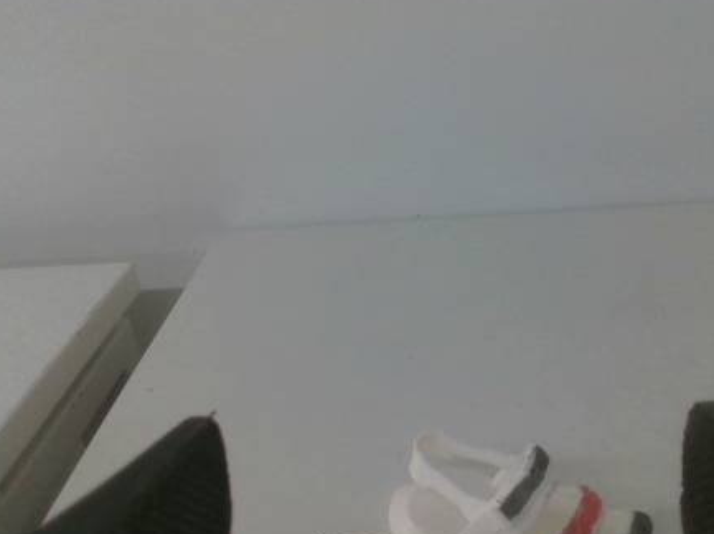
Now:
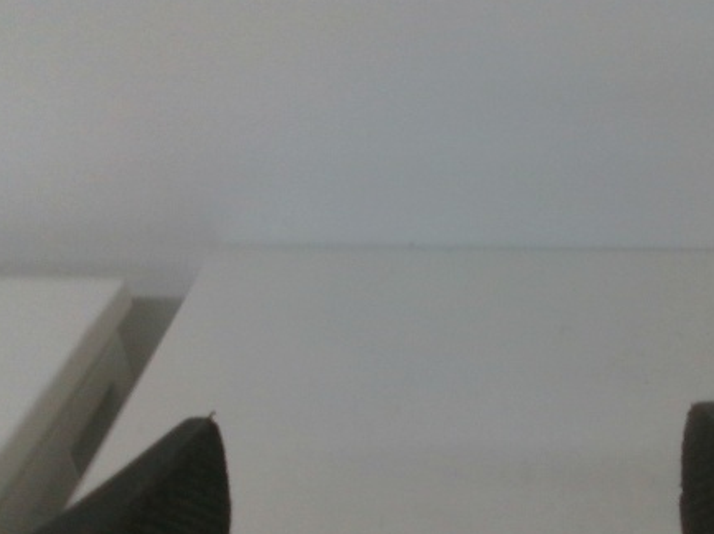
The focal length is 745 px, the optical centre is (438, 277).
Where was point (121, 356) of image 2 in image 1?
[129, 340]
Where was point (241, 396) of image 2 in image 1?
[248, 353]
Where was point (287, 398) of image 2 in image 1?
[295, 350]
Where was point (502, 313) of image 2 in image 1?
[510, 262]
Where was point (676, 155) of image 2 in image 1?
[676, 94]
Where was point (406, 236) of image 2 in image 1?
[409, 203]
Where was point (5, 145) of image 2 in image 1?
[5, 141]
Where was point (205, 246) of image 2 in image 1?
[209, 230]
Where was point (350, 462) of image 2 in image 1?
[361, 401]
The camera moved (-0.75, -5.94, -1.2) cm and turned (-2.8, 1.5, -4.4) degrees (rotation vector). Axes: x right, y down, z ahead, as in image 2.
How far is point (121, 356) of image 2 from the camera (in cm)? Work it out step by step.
Match in image 1: (129, 340)
Lens distortion: small
With the camera's turn undone = (129, 340) rotated by (2.8, -1.5, 4.4) degrees = (104, 279)
Parallax in y = 279 − 356 = -77 px
Pixels from centre = 279 − 277 = 2 px
Depth = (focal length × move down − pixels from centre × move ahead) / parallax = (745 × (-5.94) − 2 × (-1.2)) / (-77) = (-4425.3 − (-2.4)) / (-77) = -4422.9 / (-77) = 57.4 cm
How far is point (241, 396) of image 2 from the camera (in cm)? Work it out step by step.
Match in image 1: (248, 353)
Lens distortion: small
With the camera's turn undone = (248, 353) rotated by (2.8, -1.5, 4.4) degrees = (224, 301)
Parallax in y = 301 − 396 = -95 px
Pixels from centre = 301 − 277 = 24 px
Depth = (focal length × move down − pixels from centre × move ahead) / parallax = (745 × (-5.94) − 24 × (-1.2)) / (-95) = (-4425.3 − (-28.8)) / (-95) = -4396.5 / (-95) = 46.3 cm
